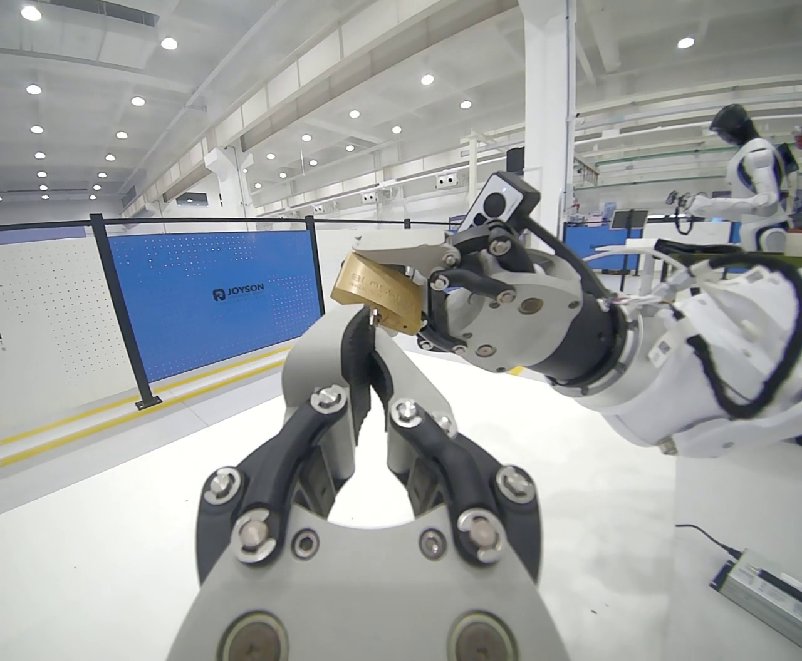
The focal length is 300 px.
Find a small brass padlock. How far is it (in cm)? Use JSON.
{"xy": [385, 290], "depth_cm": 15.8}
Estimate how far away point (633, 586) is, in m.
0.23
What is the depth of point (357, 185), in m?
7.35
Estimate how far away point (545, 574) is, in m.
0.25
